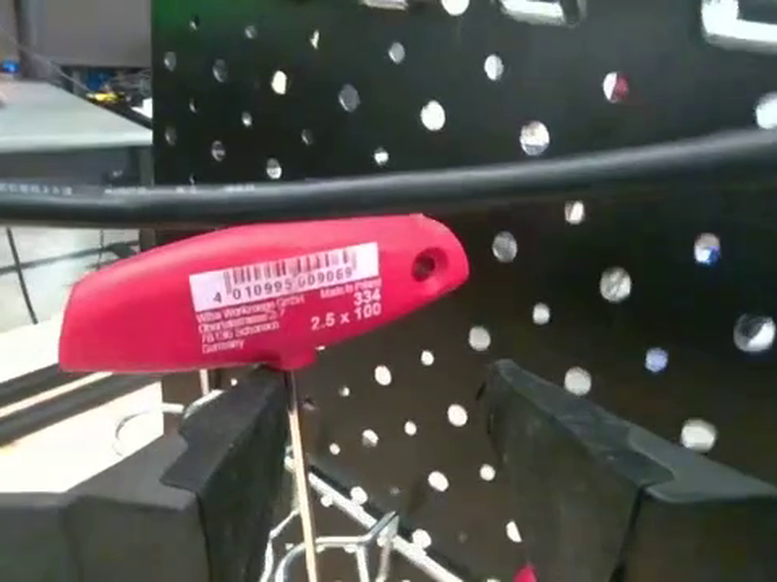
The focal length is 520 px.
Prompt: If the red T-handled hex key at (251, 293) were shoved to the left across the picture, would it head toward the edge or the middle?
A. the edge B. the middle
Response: A

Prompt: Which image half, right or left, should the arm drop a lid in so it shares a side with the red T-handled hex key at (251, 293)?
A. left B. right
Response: A

